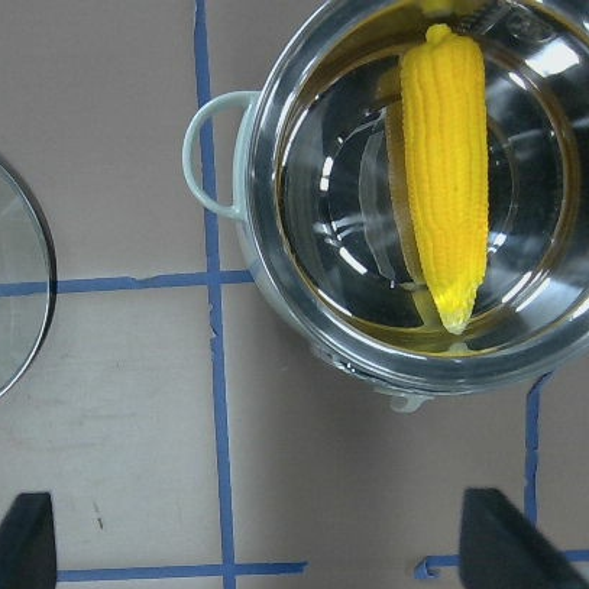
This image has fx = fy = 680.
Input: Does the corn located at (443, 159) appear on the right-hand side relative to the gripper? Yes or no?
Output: yes
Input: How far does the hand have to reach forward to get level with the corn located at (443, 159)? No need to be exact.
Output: Still 27 centimetres.
